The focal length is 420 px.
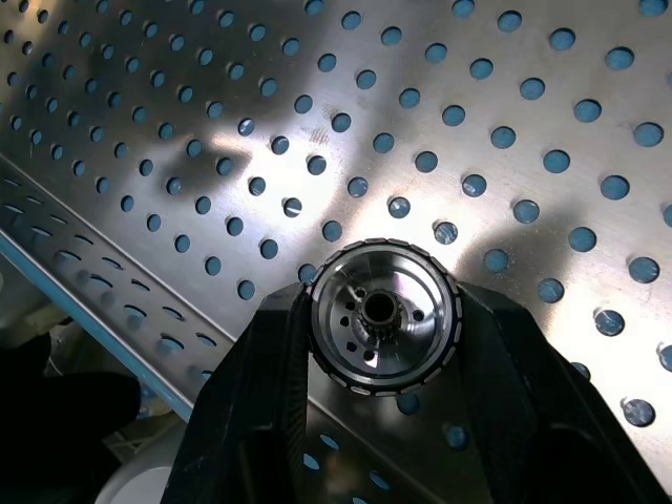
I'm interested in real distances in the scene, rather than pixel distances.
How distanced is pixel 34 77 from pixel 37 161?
0.142 feet

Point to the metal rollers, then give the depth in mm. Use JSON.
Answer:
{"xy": [385, 318], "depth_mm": 93}

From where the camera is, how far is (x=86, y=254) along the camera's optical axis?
15.9cm

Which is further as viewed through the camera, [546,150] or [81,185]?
[81,185]

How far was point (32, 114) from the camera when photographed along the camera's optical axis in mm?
195

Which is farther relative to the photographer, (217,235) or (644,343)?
(217,235)

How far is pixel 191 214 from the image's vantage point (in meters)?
0.15

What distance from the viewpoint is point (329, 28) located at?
145 mm

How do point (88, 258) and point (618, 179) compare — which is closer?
point (618, 179)

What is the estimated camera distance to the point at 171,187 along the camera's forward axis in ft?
0.53

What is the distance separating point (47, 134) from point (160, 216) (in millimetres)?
82

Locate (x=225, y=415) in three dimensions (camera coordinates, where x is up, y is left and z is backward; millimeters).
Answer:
(-24, 16, -62)

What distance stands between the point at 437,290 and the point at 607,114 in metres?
0.07

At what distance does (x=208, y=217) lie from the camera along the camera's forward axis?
0.15 m

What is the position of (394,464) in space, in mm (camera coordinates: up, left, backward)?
(-60, -18, -116)

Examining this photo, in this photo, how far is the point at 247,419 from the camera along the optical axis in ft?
0.20

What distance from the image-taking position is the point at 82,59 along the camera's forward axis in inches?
7.39

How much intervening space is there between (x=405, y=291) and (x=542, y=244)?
1.88 inches
